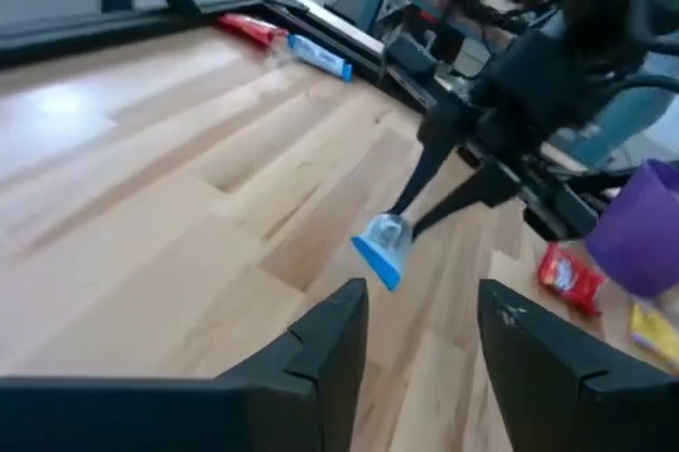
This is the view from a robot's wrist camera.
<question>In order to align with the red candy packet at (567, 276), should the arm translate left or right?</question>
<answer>right</answer>
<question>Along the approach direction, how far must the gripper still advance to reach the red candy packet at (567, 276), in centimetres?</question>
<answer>28.5 centimetres</answer>
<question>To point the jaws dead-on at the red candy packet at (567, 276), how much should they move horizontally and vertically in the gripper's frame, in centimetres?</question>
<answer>17.4 centimetres to the right / 13.6 centimetres down</answer>
